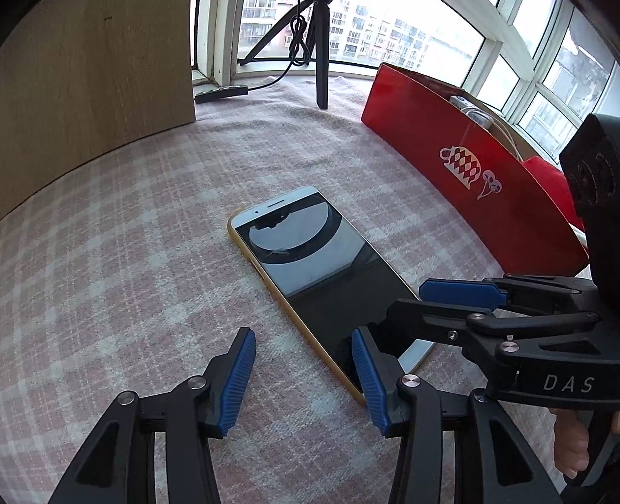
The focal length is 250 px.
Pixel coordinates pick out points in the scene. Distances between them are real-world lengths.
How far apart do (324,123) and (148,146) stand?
19.7 centimetres

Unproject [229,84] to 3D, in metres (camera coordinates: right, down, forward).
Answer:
(-0.122, -0.261, 0.307)

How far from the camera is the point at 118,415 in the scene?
4.8cm

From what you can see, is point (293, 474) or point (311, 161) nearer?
point (293, 474)

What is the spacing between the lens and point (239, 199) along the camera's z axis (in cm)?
17.6

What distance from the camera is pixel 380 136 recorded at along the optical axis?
0.28 m

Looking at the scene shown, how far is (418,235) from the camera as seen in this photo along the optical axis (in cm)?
19.4

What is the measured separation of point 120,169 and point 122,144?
0.152 ft

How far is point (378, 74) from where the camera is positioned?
0.767 feet

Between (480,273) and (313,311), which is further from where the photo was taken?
(480,273)

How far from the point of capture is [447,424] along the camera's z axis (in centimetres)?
5.9

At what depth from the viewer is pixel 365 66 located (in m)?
0.46

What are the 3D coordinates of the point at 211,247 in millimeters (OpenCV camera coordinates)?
(-62, -3, 149)

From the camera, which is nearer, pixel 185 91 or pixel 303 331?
pixel 303 331

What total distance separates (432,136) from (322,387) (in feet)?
0.82

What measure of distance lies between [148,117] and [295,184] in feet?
0.59

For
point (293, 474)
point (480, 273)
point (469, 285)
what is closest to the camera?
point (293, 474)

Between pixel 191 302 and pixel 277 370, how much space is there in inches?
2.38

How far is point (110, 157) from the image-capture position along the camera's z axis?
0.597 ft

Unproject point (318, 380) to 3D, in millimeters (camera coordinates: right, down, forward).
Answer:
(5, 66, 118)

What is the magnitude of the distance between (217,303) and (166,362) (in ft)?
0.15

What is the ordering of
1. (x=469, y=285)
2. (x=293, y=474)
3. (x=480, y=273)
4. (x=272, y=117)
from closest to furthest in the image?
(x=293, y=474) < (x=469, y=285) < (x=480, y=273) < (x=272, y=117)

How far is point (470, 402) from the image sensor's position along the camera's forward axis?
6.0 cm
